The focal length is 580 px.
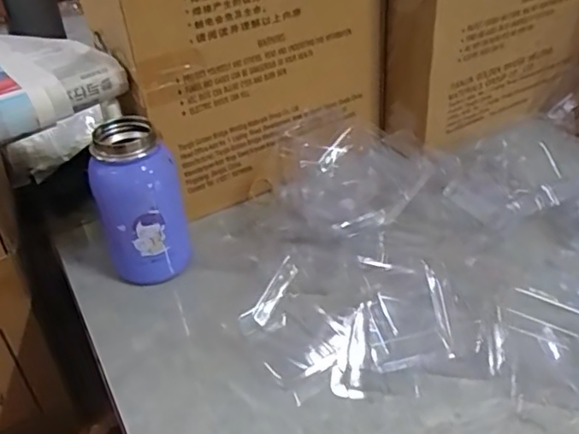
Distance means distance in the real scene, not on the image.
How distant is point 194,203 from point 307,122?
6.10 inches

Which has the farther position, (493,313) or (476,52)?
(476,52)

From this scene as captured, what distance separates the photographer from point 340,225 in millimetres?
558

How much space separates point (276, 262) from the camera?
1.759 feet

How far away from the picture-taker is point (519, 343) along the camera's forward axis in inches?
18.05

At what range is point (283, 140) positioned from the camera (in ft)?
2.11

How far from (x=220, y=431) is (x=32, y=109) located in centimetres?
30.7

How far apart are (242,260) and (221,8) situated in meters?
0.23

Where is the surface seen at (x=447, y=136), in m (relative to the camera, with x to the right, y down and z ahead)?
(0.187, -0.096, 0.688)

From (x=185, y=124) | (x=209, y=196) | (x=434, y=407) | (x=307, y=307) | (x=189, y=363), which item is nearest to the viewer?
(x=434, y=407)

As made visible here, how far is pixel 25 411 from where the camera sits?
2.440 feet

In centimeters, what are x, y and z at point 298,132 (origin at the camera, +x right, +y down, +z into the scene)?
(1.0, -9.4, 64.9)

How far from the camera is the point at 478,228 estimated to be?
1.788 ft

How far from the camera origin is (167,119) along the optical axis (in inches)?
21.83

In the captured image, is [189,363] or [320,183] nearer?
[189,363]

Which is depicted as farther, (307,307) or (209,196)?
(209,196)

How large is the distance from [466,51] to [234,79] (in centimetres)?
25.7

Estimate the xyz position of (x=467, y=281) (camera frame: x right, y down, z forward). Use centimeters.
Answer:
(15.6, 5.7, 50.9)

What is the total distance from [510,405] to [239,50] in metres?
0.39

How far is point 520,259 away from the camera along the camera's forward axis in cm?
52.2

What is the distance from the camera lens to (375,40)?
0.64 meters

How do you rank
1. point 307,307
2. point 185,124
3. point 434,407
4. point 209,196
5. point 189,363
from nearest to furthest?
point 434,407, point 189,363, point 307,307, point 185,124, point 209,196

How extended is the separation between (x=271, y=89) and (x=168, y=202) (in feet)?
0.57
